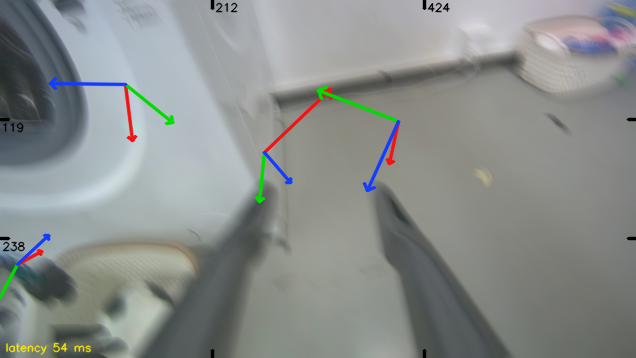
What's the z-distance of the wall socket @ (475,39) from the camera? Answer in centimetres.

76.1 centimeters

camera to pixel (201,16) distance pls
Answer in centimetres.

26.7 centimeters

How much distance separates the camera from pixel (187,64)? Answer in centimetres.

23.8 centimeters

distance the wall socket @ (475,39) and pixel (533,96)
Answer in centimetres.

25.6 centimeters

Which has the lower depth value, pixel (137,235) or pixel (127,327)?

Pixel (127,327)

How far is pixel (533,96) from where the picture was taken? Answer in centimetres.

74.1 centimeters

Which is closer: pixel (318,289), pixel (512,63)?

Pixel (318,289)

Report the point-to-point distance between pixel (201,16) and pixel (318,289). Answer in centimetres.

46.6 centimeters

